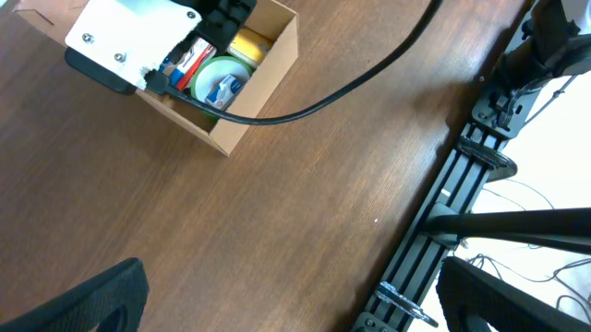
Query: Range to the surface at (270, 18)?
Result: Around 41.6 cm.
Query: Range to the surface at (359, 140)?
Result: Around 44.4 cm.
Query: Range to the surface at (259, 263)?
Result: Around 41.5 cm.
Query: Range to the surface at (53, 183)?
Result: Around 44.0 cm.
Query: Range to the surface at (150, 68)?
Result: Around 20.4 cm.
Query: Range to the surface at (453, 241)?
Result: Around 38.2 cm.
